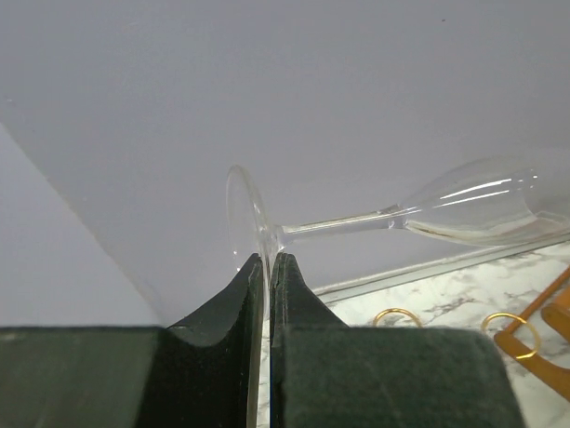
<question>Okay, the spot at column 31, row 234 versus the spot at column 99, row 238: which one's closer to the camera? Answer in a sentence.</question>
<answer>The spot at column 31, row 234 is in front.</answer>
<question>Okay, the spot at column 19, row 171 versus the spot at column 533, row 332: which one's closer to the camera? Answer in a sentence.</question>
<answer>The spot at column 19, row 171 is in front.</answer>
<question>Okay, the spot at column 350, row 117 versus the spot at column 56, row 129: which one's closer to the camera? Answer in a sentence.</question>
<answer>The spot at column 56, row 129 is in front.</answer>
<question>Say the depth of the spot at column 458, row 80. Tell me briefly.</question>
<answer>20.8 in or so.</answer>
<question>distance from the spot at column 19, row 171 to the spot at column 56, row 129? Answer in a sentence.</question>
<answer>It comes to 2.7 in.</answer>
